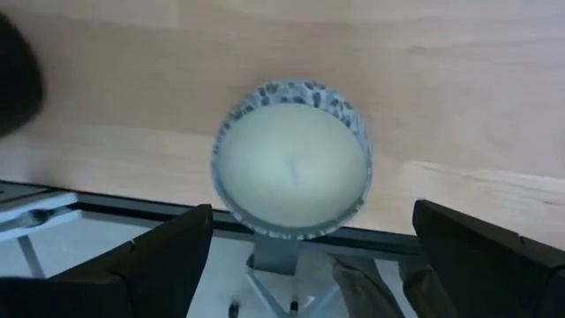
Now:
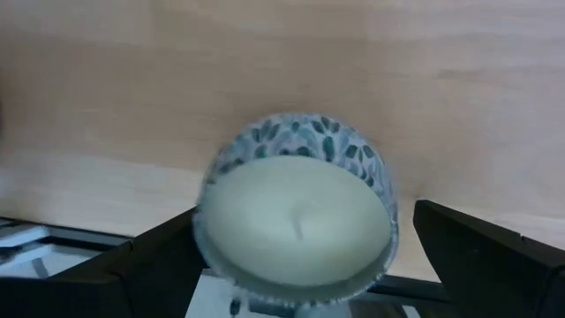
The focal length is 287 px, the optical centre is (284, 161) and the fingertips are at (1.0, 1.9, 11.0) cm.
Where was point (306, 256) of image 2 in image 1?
[299, 200]
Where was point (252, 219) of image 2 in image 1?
[255, 166]
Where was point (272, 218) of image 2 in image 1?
[271, 164]
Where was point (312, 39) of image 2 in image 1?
[307, 22]
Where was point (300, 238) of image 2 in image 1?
[297, 180]
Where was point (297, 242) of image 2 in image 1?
[292, 186]
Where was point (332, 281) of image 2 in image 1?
[321, 221]
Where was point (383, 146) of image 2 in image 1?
[363, 109]
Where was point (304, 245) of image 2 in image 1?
[298, 189]
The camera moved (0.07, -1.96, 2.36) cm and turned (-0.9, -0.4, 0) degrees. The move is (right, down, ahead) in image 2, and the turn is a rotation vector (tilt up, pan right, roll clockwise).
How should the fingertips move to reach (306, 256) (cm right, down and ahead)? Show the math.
Match in image 1: (299, 200)
Lens distortion: small
With the camera's turn undone = (299, 200) rotated by (0.9, 0.4, 0) degrees = (301, 195)
Disparity in y = 195 − 256 = -61 px
Pixels from centre = 195 − 161 = 34 px
Depth = (focal length × move down − pixels from centre × move ahead) ÷ disparity = (287 × (-1.96) − 34 × 2.36) ÷ (-61) = (-562.52 − 80.24) ÷ (-61) = -642.76 ÷ (-61) = 10.5 cm
Right of the camera = (x − centre x) × depth ÷ focal length = (306 − 284) × 10.5 ÷ 287 = 0.8 cm
Down from the camera = (y − centre y) × depth ÷ focal length = (256 − 161) × 10.5 ÷ 287 = 3.5 cm
Offset = (right, down, depth) − fingertips = (0.8, 3.5, 10.5) − (1.0, 1.9, 11.0) = (-0.2, 1.6, -0.5) cm
Between the fingers? maybe
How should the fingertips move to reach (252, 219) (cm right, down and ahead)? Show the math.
Match in image 1: (255, 166)
Lens distortion: small
With the camera's turn undone = (255, 166) rotated by (0.9, 0.4, 0) degrees = (257, 161)
Disparity in y = 161 − 219 = -58 px
Pixels from centre = 161 − 161 = 0 px
Depth = (focal length × move down − pixels from centre × move ahead) ÷ disparity = (287 × (-1.96) − 0 × 2.36) ÷ (-58) = (-562.52 − 0) ÷ (-58) = -562.52 ÷ (-58) = 9.7 cm
Right of the camera = (x − centre x) × depth ÷ focal length = (252 − 284) × 9.7 ÷ 287 = -1.1 cm
Down from the camera = (y − centre y) × depth ÷ focal length = (219 − 161) × 9.7 ÷ 287 = 2.0 cm
Offset = (right, down, depth) − fingertips = (-1.1, 2.0, 9.7) − (1.0, 1.9, 11.0) = (-2.1, 0.1, -1.3) cm
Between the fingers? maybe
